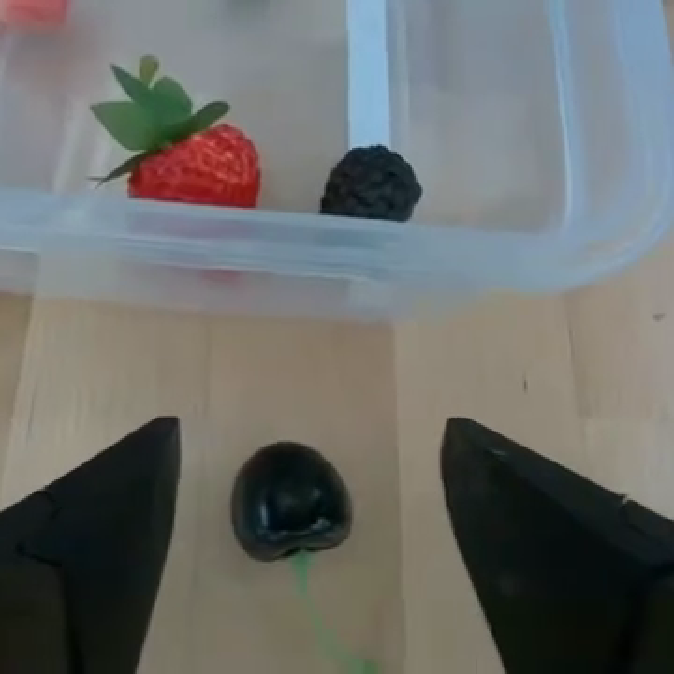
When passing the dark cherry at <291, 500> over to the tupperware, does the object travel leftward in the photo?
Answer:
no
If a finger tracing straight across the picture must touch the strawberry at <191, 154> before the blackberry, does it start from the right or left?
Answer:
left
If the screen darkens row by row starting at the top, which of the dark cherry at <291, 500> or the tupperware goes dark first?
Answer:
the tupperware
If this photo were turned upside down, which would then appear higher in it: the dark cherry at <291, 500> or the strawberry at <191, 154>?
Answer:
the dark cherry
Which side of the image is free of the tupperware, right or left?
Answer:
left
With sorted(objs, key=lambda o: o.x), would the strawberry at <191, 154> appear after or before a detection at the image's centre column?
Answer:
before
